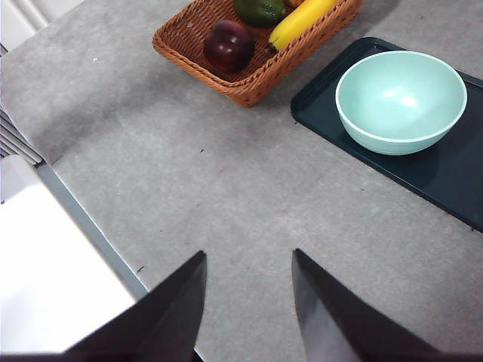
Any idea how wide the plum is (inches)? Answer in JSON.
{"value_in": 2.5}

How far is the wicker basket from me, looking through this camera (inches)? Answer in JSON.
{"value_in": 15.0}

